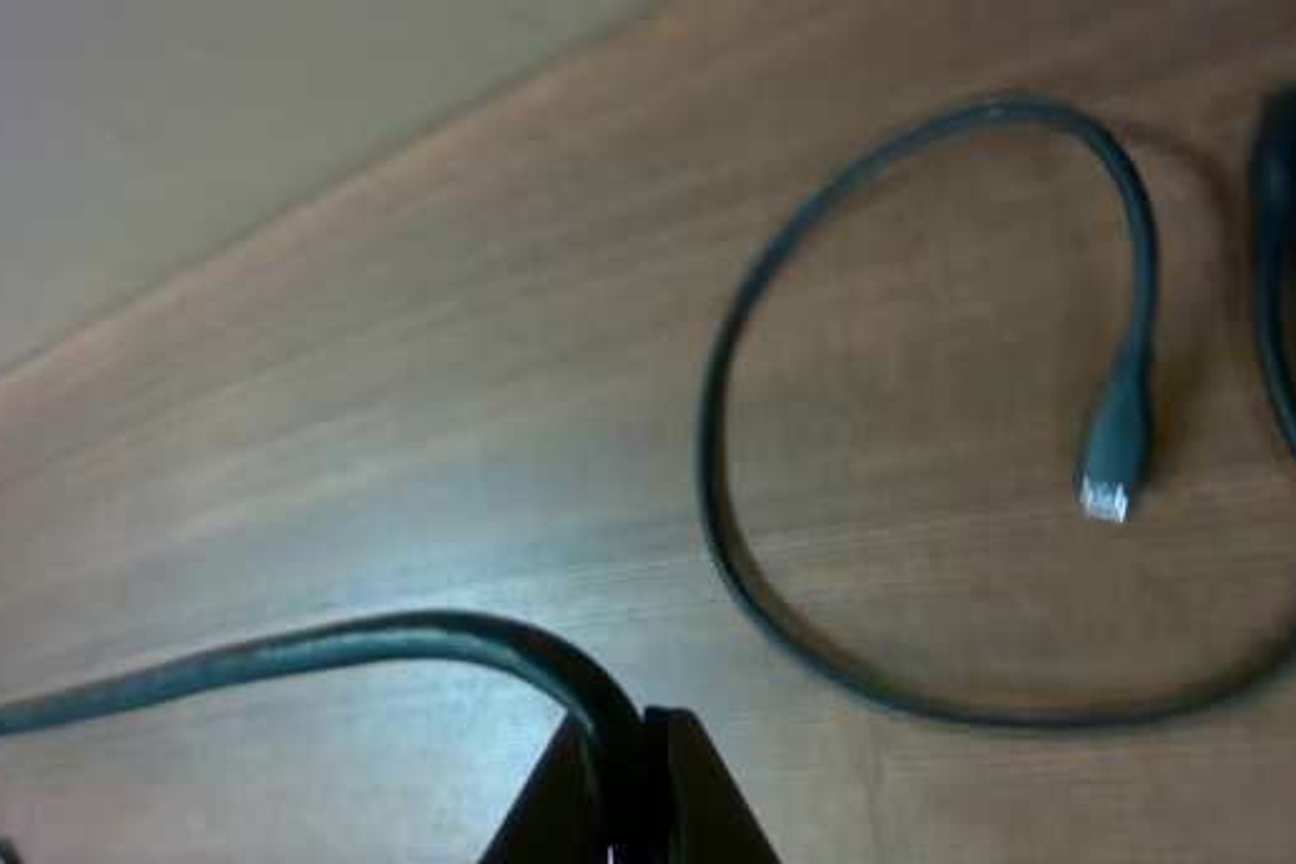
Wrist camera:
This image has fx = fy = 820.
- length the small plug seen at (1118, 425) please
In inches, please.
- I make the small plug seen at (1118, 425) about 1.7 inches.
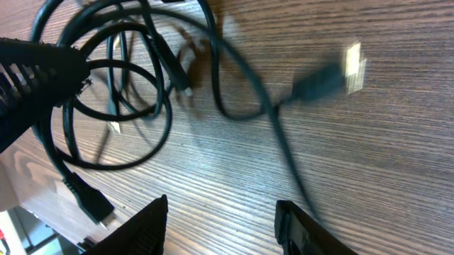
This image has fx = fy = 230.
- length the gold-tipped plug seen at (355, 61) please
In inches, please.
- I make the gold-tipped plug seen at (355, 61) about 1.1 inches.
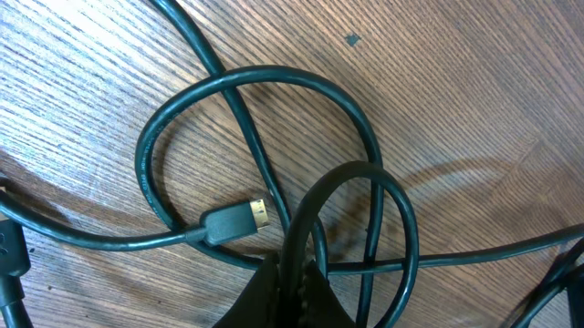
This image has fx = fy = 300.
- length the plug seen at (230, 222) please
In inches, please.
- I make the plug seen at (230, 222) about 1.3 inches.
